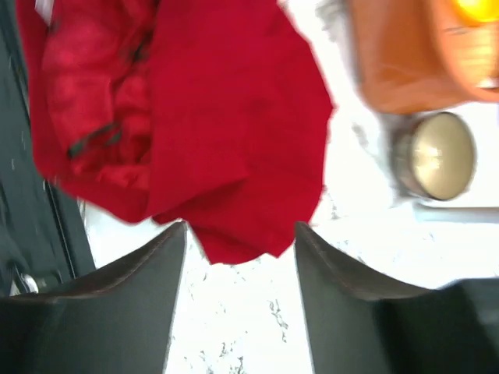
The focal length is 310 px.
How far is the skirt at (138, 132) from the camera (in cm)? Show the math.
True size ≈ 31.7 cm
Edges: (31, 132), (327, 132)
Size in the image = 327 - 31 = 296 px
Depth = focal length × true size / size in the image = 310 × 31.7 / 296 = 33.2 cm
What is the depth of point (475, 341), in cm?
3.3
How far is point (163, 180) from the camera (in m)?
0.265
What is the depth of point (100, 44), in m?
0.301
